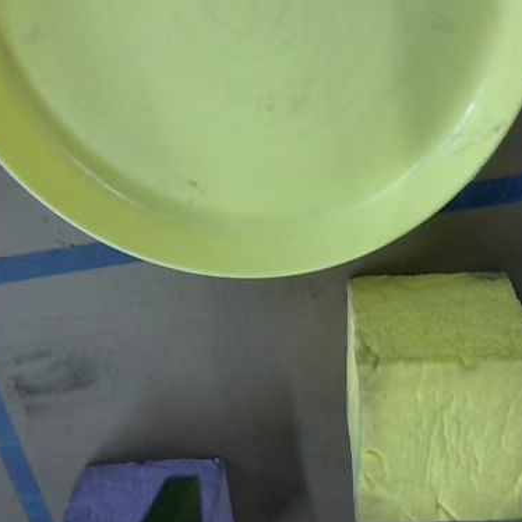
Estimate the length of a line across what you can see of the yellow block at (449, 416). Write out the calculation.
Actual span ≈ 8.3 cm
Opposite edges: (445, 274), (453, 521)
Apparent span = √((453 − 445)² + (521 − 274)²) = 247 px
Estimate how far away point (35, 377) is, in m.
0.25
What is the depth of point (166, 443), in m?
0.26
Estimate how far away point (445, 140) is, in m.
0.21
